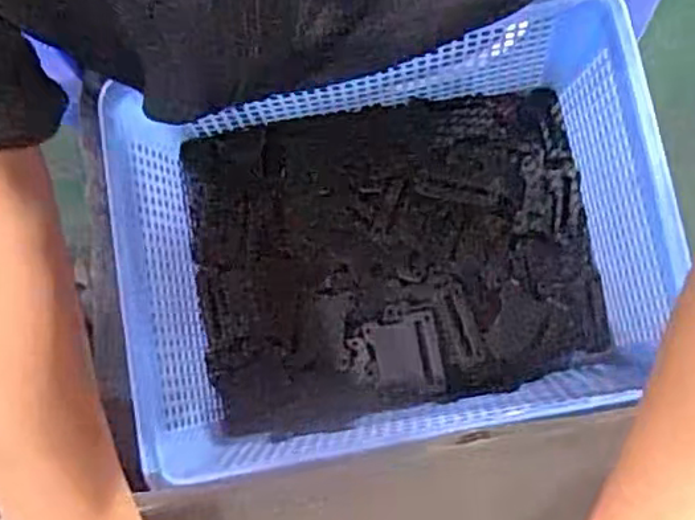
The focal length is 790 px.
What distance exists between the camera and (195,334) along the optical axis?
0.496 m

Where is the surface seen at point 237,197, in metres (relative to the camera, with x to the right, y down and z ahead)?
(-0.070, -0.041, 0.513)

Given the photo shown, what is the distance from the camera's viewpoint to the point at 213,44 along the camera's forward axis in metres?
0.335

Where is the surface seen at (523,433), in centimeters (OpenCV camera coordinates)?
(8.7, 8.5, 38.5)

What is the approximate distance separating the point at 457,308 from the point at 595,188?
0.118 meters

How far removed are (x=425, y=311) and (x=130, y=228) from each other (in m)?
0.181

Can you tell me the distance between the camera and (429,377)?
475 mm

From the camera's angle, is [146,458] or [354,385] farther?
[354,385]

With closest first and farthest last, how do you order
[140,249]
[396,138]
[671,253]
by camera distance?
[671,253] < [140,249] < [396,138]

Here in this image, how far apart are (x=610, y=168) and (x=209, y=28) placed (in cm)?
26.8

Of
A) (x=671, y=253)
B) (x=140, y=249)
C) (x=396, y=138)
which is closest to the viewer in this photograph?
(x=671, y=253)

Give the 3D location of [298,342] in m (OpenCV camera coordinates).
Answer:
(-0.030, 0.050, 0.493)

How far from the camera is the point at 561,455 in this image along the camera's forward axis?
37.8 centimetres

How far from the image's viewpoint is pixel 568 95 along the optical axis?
0.511m

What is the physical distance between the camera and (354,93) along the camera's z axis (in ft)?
1.635

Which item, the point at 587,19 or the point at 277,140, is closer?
the point at 587,19

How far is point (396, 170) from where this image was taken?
0.504 m

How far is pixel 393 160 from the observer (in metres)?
0.505

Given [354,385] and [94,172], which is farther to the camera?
[94,172]

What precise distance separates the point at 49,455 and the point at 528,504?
215mm

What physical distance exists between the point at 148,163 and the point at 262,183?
73mm

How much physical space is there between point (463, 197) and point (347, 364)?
128 millimetres

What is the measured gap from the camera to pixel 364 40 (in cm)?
34.4
